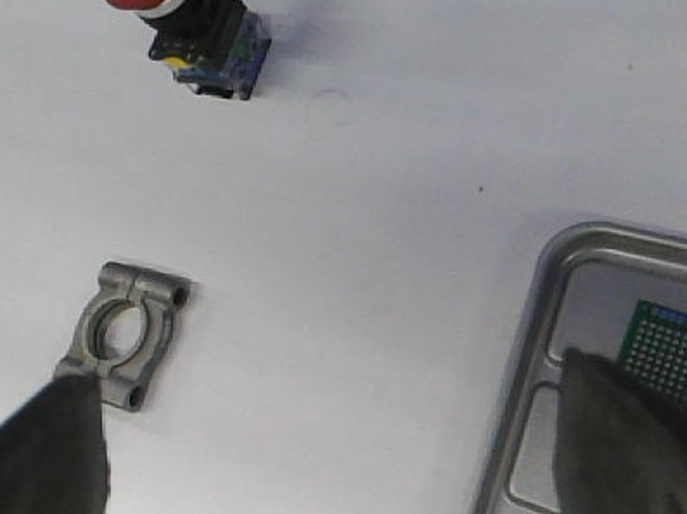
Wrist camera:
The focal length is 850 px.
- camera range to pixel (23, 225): 38.7 centimetres.
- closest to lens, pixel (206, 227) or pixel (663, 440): Pixel (663, 440).
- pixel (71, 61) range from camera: 41.5 centimetres.
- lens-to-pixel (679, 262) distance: 27.5 centimetres.
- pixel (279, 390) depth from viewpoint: 31.3 centimetres.
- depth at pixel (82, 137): 39.3 centimetres.
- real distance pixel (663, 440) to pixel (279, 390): 23.1 centimetres.
